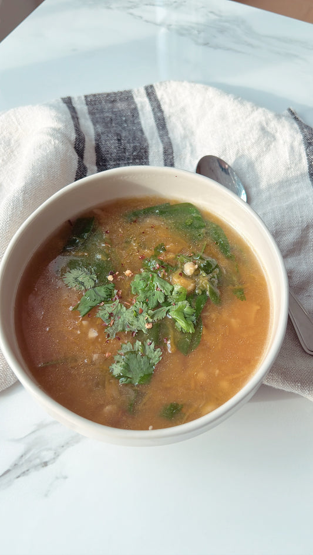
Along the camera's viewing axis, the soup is 0.408 m out.
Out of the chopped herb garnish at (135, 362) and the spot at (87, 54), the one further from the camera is the spot at (87, 54).
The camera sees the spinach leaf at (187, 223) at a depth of 0.439 m.
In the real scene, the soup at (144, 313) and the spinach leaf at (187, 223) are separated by 0.061 m, point to point.
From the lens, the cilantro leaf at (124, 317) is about 0.407 m away.
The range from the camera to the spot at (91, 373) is 0.394 m.
